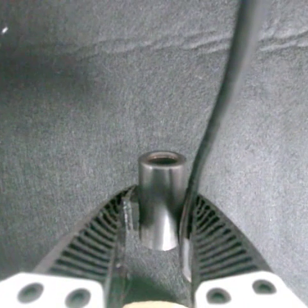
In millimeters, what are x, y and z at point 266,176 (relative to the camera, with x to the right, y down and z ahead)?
(89, 17, 227)

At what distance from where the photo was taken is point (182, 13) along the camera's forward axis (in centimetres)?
20.7

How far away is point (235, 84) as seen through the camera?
213 millimetres

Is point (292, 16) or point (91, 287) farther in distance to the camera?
point (292, 16)

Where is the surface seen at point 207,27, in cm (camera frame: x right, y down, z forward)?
(3.8, -9.1, 20.7)

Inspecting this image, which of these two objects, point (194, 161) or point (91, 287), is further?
point (194, 161)

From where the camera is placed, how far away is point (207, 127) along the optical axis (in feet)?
0.728

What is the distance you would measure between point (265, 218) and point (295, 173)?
0.144 ft

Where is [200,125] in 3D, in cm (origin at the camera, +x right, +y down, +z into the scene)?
(3.6, -2.2, 22.2)

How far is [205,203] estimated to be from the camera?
116 mm

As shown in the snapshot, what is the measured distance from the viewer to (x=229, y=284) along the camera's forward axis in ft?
0.257

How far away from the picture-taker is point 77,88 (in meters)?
0.223

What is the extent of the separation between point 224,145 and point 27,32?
169 millimetres

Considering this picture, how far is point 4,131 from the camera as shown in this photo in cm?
23.5

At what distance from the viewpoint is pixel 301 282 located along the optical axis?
0.802ft

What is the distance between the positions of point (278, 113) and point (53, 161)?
179 mm

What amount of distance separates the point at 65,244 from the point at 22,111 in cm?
16.9

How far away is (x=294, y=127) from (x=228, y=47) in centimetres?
7.8

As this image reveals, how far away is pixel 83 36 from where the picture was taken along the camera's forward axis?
0.215 meters

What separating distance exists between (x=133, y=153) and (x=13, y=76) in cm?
10.8

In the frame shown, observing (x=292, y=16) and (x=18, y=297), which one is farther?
(x=292, y=16)
